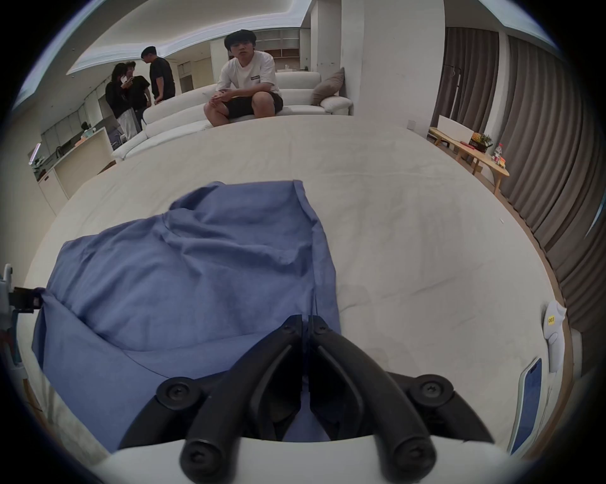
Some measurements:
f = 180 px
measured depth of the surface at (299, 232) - 0.16m
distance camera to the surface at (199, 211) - 0.19m
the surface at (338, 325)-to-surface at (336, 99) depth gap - 1.12m
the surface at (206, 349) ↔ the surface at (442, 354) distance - 0.19m
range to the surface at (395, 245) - 0.18m
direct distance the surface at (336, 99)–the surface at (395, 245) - 1.66m
